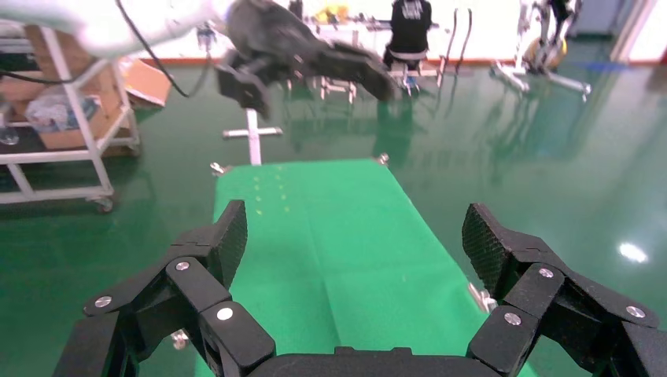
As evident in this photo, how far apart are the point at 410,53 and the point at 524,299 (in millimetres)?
3192

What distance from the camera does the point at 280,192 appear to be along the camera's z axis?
1068mm

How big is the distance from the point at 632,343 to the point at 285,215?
914 millimetres

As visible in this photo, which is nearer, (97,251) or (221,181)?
(221,181)

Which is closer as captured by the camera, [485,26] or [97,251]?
[97,251]

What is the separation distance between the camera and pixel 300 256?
835 mm

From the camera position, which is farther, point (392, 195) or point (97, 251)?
point (97, 251)

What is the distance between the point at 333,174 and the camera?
1.143 m

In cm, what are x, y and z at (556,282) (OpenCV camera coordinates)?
(6.3, 2.6, 9.7)

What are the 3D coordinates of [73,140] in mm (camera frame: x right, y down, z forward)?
(-1334, -262, 1728)

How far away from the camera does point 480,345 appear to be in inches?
2.97

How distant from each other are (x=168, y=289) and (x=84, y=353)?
0.090ft

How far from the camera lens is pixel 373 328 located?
0.667 m

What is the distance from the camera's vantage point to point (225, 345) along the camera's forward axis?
0.244 ft

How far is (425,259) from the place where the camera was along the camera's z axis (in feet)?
2.698

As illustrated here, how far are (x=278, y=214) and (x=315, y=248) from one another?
0.578ft

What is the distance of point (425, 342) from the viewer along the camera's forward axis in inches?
25.10

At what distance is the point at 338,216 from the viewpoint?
3.164ft

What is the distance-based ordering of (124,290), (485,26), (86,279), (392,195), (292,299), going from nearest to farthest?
(124,290), (292,299), (392,195), (86,279), (485,26)

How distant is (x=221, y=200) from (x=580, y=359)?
1033 mm

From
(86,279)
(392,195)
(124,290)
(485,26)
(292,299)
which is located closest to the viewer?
(124,290)

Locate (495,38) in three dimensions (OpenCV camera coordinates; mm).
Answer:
(1877, -1802, 3992)

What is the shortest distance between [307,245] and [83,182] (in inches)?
71.42
